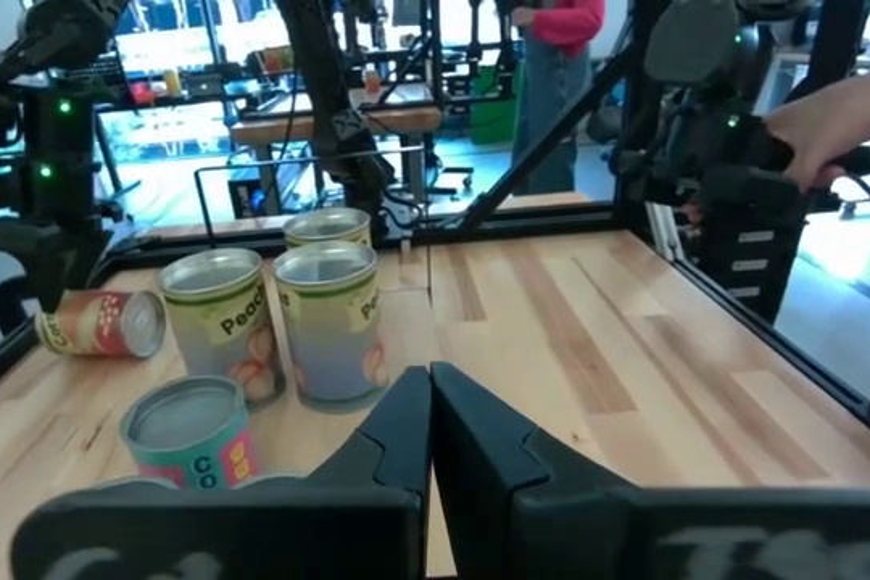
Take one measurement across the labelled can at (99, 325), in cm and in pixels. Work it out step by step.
Real size ≈ 6.4 cm
Endpoints: (99, 290), (99, 355)
Size in pixels = 355 - 290 = 65 px
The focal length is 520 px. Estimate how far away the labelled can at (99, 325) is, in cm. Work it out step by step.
Distance = focal length · real size / size in pixels = 520 · 6.4 / 65 = 51.2 cm
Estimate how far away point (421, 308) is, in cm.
47.8
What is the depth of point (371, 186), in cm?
69.1
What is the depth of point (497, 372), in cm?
45.4
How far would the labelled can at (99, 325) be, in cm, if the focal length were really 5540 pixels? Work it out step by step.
Distance = focal length · real size / size in pixels = 5540 · 6.4 / 65 = 545.5 cm
